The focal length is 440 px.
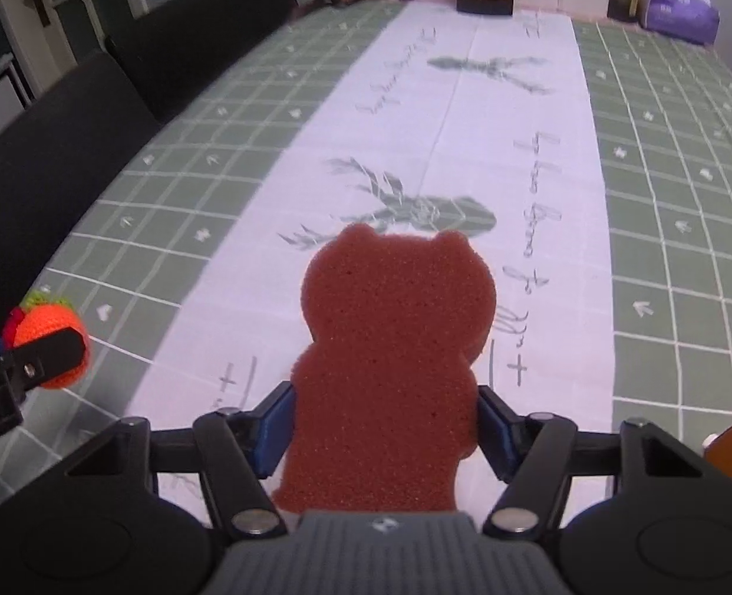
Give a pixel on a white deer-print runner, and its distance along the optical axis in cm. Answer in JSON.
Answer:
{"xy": [452, 127], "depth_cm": 39.6}

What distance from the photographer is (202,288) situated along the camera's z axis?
0.31 metres

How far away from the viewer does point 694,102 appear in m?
0.41

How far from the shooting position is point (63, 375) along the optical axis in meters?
0.15

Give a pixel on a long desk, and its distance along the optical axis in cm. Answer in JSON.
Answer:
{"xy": [688, 186], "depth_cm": 32.1}

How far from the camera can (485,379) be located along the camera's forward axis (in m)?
0.24

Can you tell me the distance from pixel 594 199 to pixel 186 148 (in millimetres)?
405

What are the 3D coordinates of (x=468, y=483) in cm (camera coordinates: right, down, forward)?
(5.2, 9.6, 20.9)

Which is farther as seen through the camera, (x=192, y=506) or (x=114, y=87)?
(x=114, y=87)

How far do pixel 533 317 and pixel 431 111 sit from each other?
10.03 inches

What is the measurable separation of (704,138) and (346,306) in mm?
478

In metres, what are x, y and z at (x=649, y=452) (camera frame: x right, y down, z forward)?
(0.057, 0.032, 0.072)

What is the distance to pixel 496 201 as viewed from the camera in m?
0.33

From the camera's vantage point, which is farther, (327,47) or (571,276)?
(327,47)

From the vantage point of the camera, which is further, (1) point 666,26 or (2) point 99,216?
(1) point 666,26

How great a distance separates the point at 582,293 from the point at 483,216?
9.6 cm

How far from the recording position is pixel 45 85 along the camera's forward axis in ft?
4.07

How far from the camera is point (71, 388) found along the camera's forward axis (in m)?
0.27

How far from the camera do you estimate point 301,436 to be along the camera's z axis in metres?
0.12
